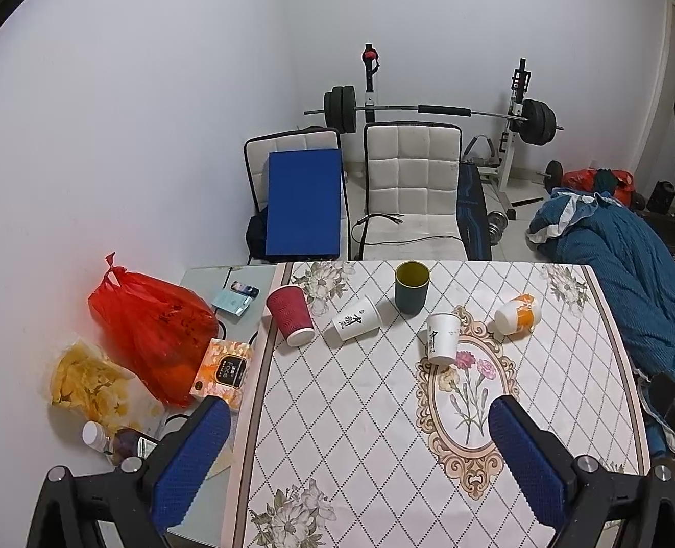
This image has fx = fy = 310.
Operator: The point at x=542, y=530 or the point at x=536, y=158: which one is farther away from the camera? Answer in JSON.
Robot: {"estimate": "point at x=536, y=158"}
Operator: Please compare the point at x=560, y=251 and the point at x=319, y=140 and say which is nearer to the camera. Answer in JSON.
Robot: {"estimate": "point at x=319, y=140"}
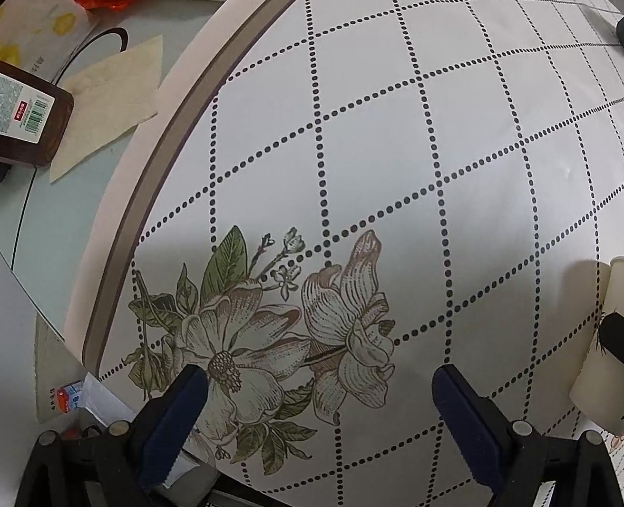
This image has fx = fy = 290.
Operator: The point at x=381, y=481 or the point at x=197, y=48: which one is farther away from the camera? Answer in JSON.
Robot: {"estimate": "point at x=197, y=48"}
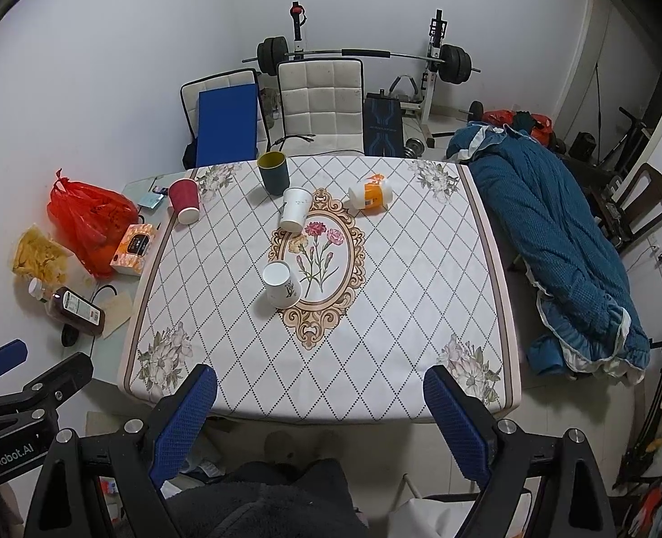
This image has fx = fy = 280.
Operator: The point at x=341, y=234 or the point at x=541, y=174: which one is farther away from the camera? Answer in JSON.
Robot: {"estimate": "point at x=541, y=174"}
